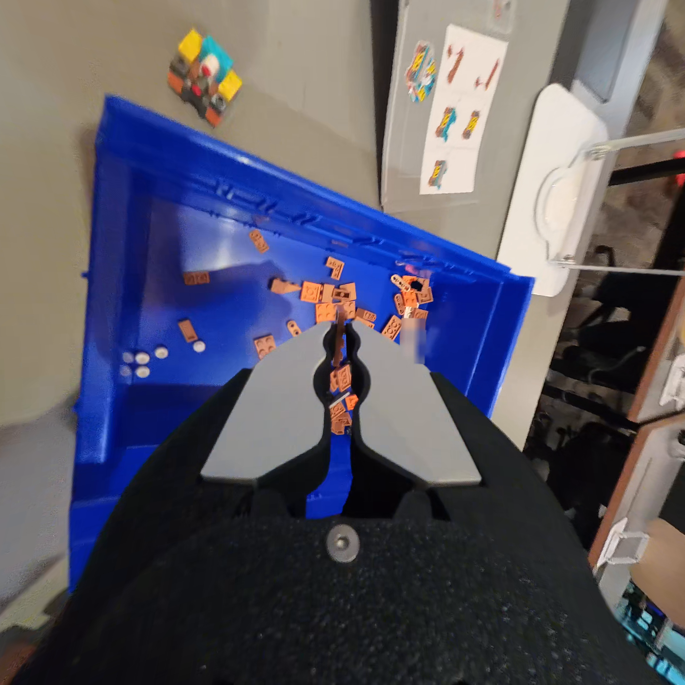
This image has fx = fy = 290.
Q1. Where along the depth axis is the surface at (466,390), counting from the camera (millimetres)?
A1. 270 millimetres

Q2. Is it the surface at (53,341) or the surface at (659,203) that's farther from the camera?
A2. The surface at (659,203)

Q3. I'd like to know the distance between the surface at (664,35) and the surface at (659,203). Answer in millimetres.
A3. 1079 millimetres

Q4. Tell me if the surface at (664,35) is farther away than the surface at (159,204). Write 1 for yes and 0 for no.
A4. 1

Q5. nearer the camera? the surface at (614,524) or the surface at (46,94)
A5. The surface at (46,94)

